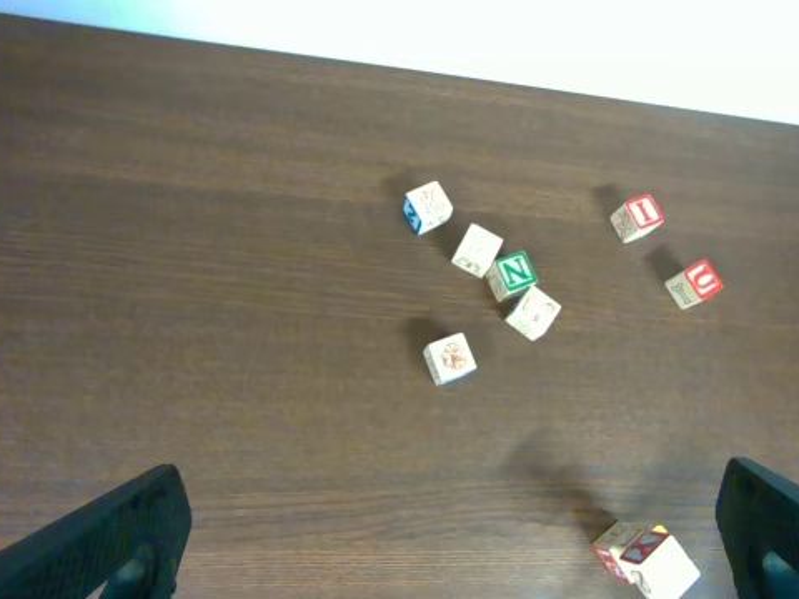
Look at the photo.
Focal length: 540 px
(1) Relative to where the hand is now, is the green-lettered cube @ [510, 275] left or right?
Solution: right
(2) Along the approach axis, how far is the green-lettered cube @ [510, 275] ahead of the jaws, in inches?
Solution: 13.5
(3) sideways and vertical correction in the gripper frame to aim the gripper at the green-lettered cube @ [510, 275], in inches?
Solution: 1.7 to the right; 4.2 down
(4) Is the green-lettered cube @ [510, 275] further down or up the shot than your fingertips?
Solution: up
